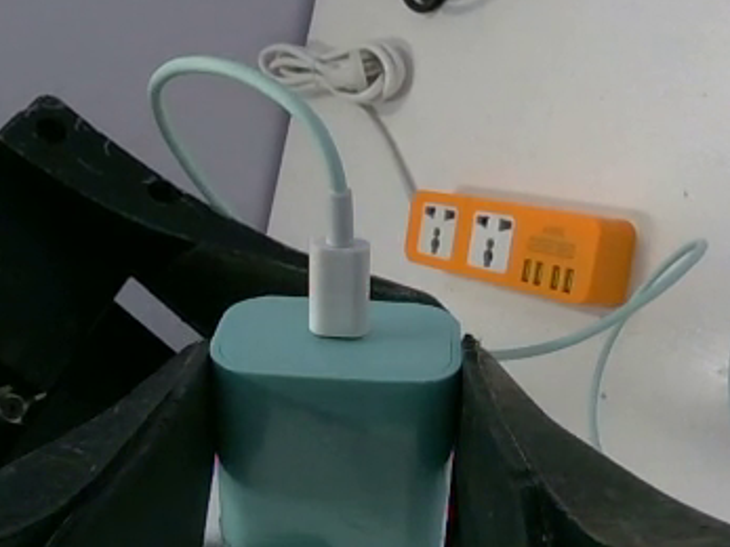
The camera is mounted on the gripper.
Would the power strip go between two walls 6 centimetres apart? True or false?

True.

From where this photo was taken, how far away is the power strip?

45.4 centimetres.

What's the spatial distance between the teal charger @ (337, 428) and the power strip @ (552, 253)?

33.9 centimetres.

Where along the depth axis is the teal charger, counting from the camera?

13.4 centimetres.

